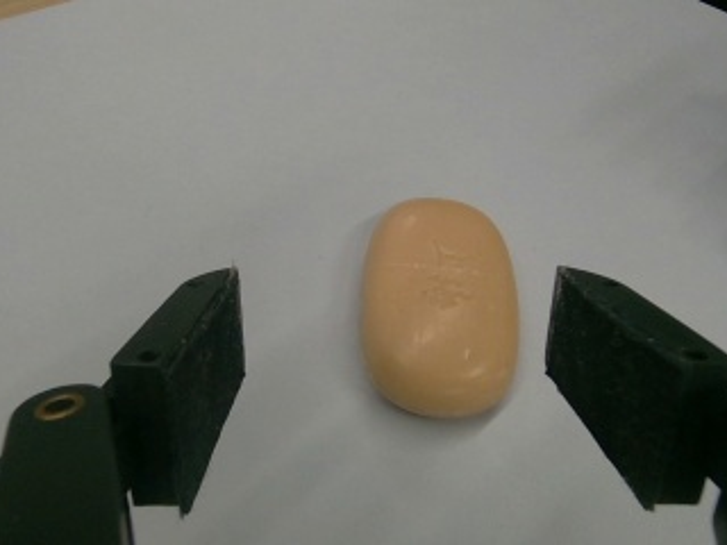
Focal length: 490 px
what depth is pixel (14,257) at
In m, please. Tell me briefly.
Maybe 0.197 metres.
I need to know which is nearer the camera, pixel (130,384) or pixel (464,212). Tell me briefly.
Pixel (130,384), by the look of it.
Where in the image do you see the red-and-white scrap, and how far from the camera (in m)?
This image doesn't seem to have a red-and-white scrap in it.
